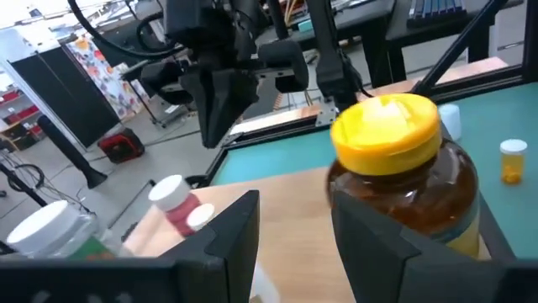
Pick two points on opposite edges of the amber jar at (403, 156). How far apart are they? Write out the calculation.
Actual size ≈ 6.9 cm
Opposite edges: (334, 124), (477, 191)
Size in pixels = sqrt((477 - 334)^2 + (191 - 124)^2) = 158 px
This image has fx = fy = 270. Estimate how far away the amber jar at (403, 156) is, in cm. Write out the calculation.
Distance = focal length * actual size / size in pixels = 270 * 6.9 / 158 = 11.8 cm
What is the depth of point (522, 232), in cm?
32.3
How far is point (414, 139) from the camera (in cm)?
10.5
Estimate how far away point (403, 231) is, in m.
0.070
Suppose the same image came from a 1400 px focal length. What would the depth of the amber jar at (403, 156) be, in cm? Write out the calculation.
Distance = focal length * actual size / size in pixels = 1400 * 6.9 / 158 = 61.1 cm
